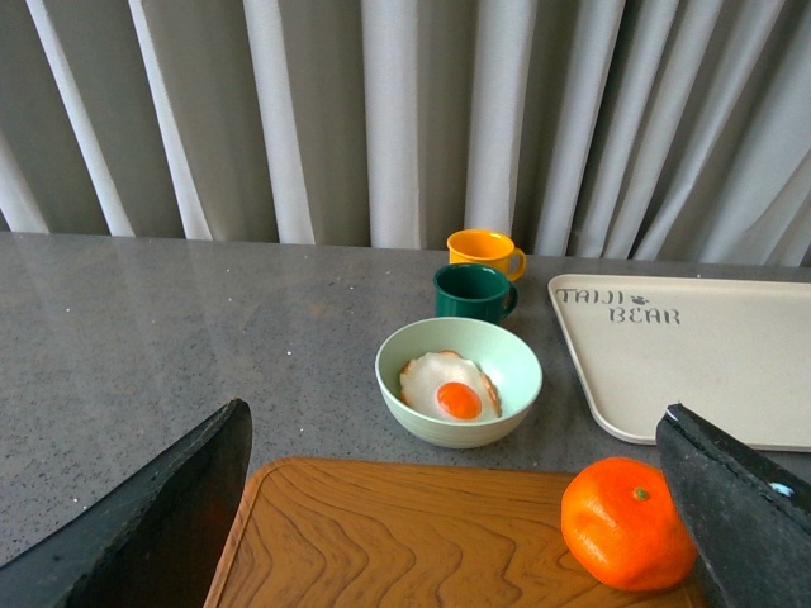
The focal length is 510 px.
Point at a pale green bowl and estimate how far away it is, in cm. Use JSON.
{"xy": [502, 355], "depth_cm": 44.2}
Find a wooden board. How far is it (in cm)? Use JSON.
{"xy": [331, 532], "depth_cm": 32.1}
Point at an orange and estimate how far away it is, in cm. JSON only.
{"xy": [624, 528], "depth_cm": 27.3}
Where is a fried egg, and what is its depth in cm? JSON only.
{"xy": [446, 386], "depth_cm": 41.3}
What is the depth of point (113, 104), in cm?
62.6
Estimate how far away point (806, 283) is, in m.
0.637
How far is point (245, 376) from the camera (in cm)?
46.7
